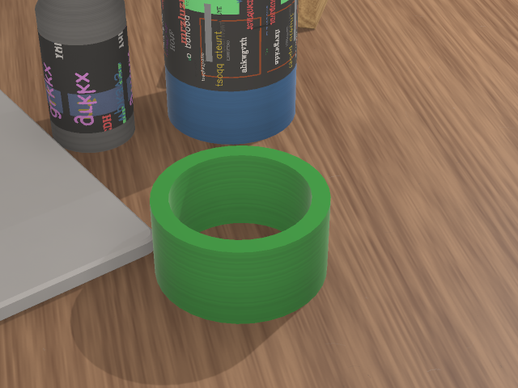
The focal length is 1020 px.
[request] When you look at this picture and think about how far things are from the camera, which would you say is nearer, point (232, 118) or point (399, 301)?
[reply] point (399, 301)
[request] please estimate depth for point (213, 17)
[reply] around 62 centimetres
[request] Distance of point (74, 65) from the lens?
[reply] around 62 centimetres
[request] Need the farther of point (210, 129) and point (33, 21) from the camera.
[reply] point (33, 21)
[request] How far into the scene is point (355, 288), counting from the camera?
[reply] around 56 centimetres
